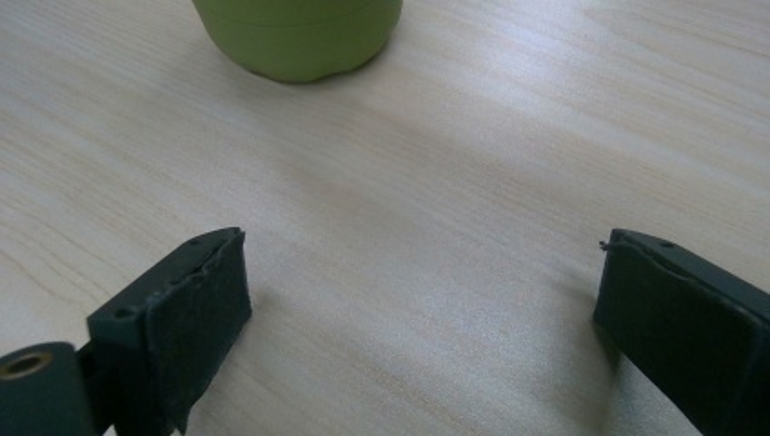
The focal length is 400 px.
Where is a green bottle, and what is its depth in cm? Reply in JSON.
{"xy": [295, 40], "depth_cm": 11.8}
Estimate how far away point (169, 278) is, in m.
0.064
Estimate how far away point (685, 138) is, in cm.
12.8
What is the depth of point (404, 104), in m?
0.134
